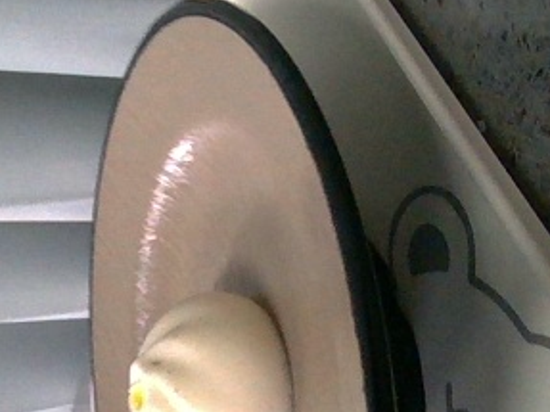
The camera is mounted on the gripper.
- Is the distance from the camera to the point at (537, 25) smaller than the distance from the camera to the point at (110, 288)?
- Yes
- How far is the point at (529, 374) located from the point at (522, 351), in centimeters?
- Around 0.5 centimetres
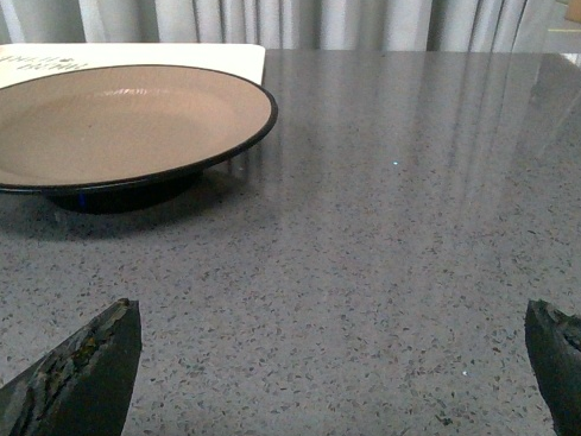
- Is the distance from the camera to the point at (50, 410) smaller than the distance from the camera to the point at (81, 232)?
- Yes
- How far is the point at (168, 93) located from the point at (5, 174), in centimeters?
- Around 16.1 centimetres
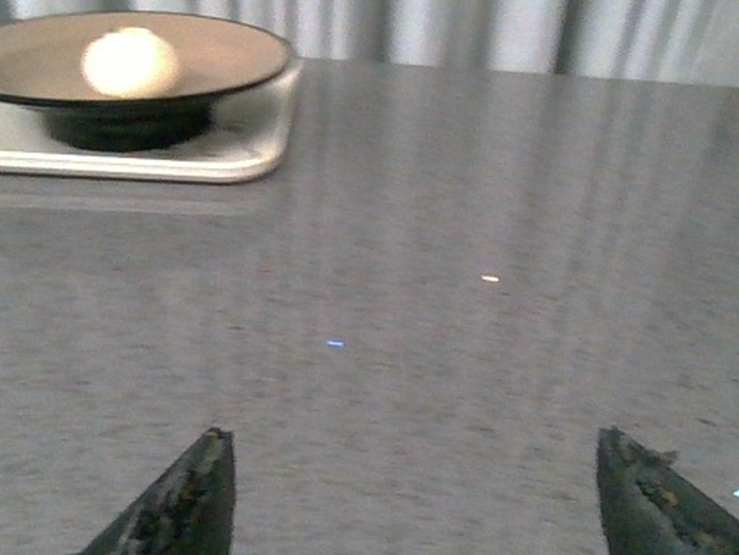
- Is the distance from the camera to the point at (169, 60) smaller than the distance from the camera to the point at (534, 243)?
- No
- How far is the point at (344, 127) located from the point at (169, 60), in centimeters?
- Around 12.9 centimetres
